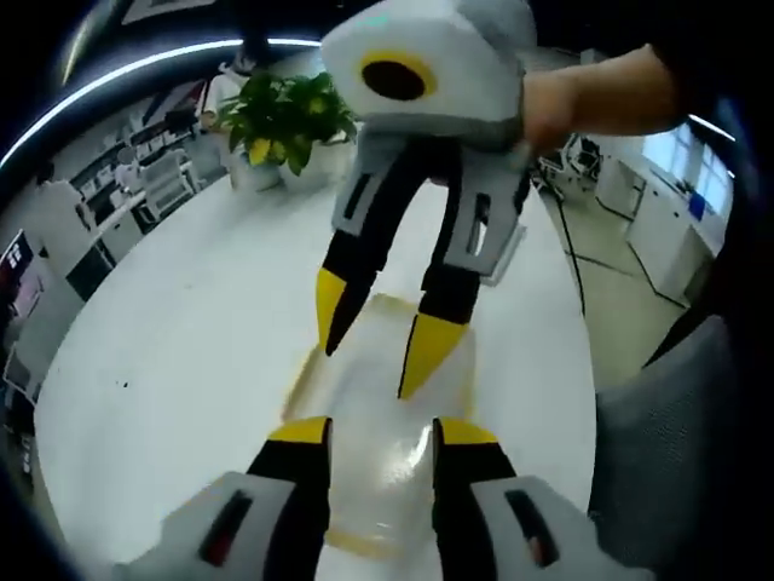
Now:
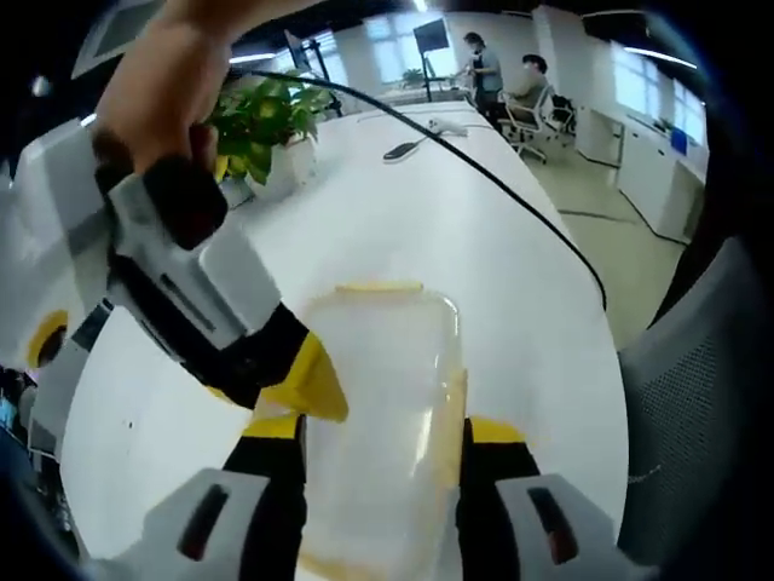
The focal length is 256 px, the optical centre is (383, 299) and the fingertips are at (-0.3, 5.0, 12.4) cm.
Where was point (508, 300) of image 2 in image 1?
[514, 332]
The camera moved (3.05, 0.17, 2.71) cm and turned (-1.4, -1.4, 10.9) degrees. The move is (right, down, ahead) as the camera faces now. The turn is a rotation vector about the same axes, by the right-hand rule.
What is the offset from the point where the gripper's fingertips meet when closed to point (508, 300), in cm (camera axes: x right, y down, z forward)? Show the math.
Same point in image 1: (514, 332)
Lens distortion: too large to triangulate
Depth by eye ≈ 22.9 cm
Right of the camera ≈ 12.2 cm
Down from the camera ≈ 0.1 cm
Offset = (right, down, depth) − fingertips = (12.2, 0.1, 22.9) − (-0.3, 5.0, 12.4) = (12.5, -4.9, 10.5) cm
Between the fingers? no
